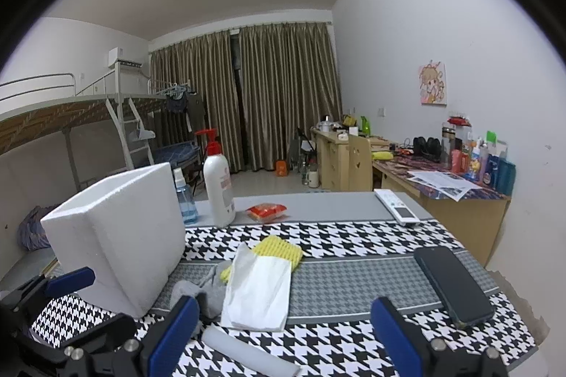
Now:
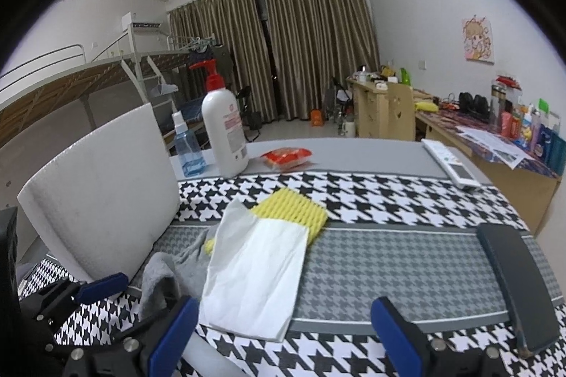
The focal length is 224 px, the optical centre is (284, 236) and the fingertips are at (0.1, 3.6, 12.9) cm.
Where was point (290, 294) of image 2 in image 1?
[284, 302]
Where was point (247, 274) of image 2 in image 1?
[254, 291]
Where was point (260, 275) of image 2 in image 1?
[264, 291]
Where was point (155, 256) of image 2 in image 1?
[181, 283]
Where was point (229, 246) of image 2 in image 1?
[241, 273]
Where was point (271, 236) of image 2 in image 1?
[268, 267]
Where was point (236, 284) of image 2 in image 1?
[248, 297]
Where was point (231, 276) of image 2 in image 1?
[244, 292]
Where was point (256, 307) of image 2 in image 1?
[263, 311]
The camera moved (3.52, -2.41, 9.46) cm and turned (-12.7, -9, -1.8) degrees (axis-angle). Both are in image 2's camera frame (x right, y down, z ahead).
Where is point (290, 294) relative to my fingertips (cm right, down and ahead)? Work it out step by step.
Match in image 1: (284, 302)
Lens distortion: small
Corrected for the turn = (284, 302) rotated by (12.7, 9, 1.8) degrees = (318, 251)
Disparity in y = 251 − 294 = -43 px
Pixels from centre = 251 − 236 = 15 px
Depth = (focal length × move down − pixels from centre × move ahead) ÷ disparity = (224 × (-2.41) − 15 × 9.46) ÷ (-43) = (-539.84 − 141.9) ÷ (-43) = -681.74 ÷ (-43) = 15.9 cm
Right of the camera = (x − centre x) × depth ÷ focal length = (290 − 284) × 15.9 ÷ 224 = 0.4 cm
Down from the camera = (y − centre y) × depth ÷ focal length = (294 − 236) × 15.9 ÷ 224 = 4.1 cm
From the fingertips = (right, down, depth) − fingertips = (0.4, 4.1, 15.9) − (0.1, 3.6, 12.9) = (0.3, 0.5, 3.0) cm
Between the fingers? no
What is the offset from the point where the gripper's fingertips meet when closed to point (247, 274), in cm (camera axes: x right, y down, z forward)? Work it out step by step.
Match in image 1: (254, 291)
Lens distortion: small
Corrected for the turn = (254, 291) rotated by (12.7, 9, 1.8) degrees = (289, 240)
Disparity in x = 289 − 247 = 42 px
Pixels from centre = 289 − 284 = 5 px
Depth = (focal length × move right − pixels from centre × move ahead) ÷ disparity = (224 × 3.52 − 5 × 9.46) ÷ 42 = (788.48 − 47.3) ÷ 42 = 741.18 ÷ 42 = 17.6 cm
Right of the camera = (x − centre x) × depth ÷ focal length = (247 − 284) × 17.6 ÷ 224 = -2.9 cm
Down from the camera = (y − centre y) × depth ÷ focal length = (274 − 236) × 17.6 ÷ 224 = 3.0 cm
From the fingertips = (right, down, depth) − fingertips = (-2.9, 3.0, 17.6) − (0.1, 3.6, 12.9) = (-3.0, -0.6, 4.7) cm
Between the fingers? no
